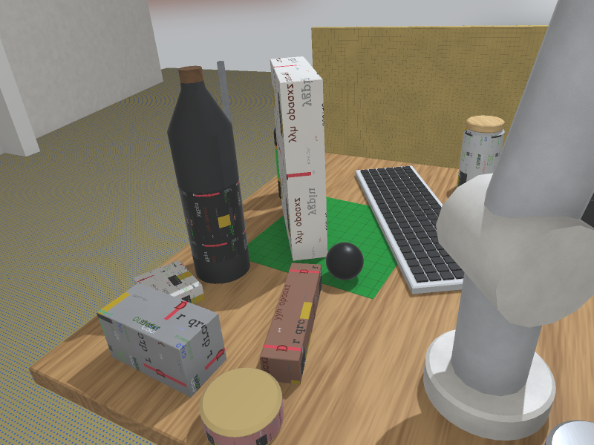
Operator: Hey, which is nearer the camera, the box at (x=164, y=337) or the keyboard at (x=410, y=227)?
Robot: the box
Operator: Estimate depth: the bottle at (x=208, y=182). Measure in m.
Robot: 0.607 m
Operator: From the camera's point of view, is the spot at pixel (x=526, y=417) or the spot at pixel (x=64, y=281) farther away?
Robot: the spot at pixel (x=64, y=281)
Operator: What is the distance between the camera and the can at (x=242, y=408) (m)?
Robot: 0.448 m
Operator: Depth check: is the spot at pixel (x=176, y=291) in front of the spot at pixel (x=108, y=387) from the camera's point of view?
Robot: no
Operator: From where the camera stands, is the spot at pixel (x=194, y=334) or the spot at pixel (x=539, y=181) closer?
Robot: the spot at pixel (x=539, y=181)
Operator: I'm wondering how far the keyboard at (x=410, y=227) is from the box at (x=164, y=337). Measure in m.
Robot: 0.463 m
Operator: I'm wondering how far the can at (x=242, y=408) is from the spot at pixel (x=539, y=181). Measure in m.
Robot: 0.339 m
